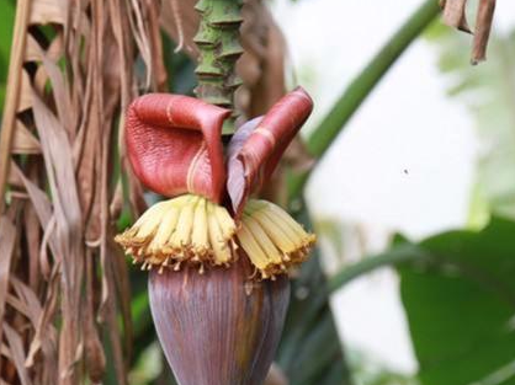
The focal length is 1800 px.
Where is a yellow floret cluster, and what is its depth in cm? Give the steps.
Pixel: (217, 236)
Opposite edges: (121, 234), (316, 239)
Span in pixels = √((316 - 121)² + (239 - 234)²) = 195 px
Real span ≈ 14.3 cm
Distance from the camera = focal length · real span / span in pixels = 1800 · 14.3 / 195 = 132.0 cm
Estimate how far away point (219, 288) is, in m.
1.323
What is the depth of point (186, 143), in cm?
133.1
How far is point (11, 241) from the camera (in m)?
1.864
